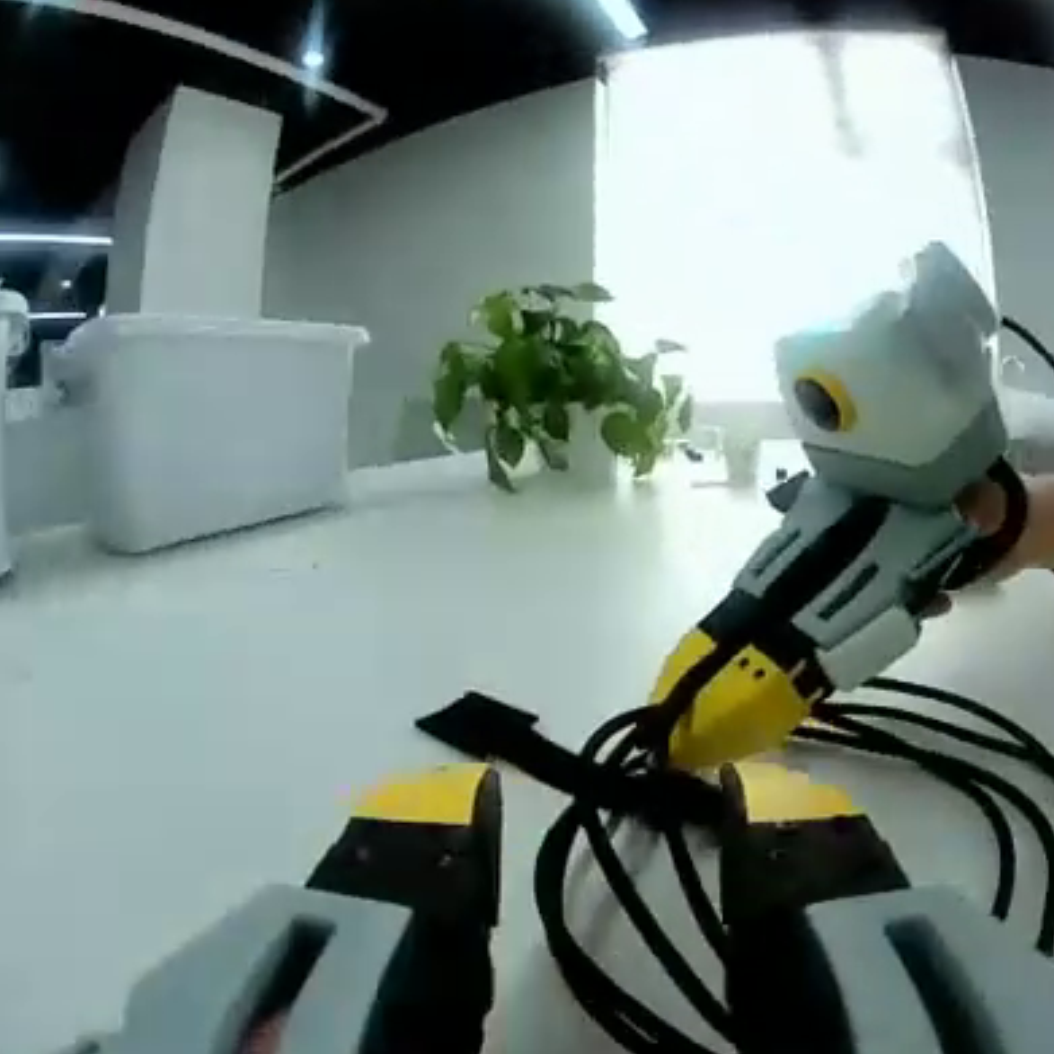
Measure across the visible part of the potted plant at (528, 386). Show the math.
Physical size: about 36.0 cm
Edge pixels: (435, 396), (657, 373)
Size in the image = sqrt((657 - 435)^2 + (396 - 373)^2) = 223 px
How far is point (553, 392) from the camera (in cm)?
83.9
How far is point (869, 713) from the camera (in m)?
0.215
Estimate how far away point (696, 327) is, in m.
2.452
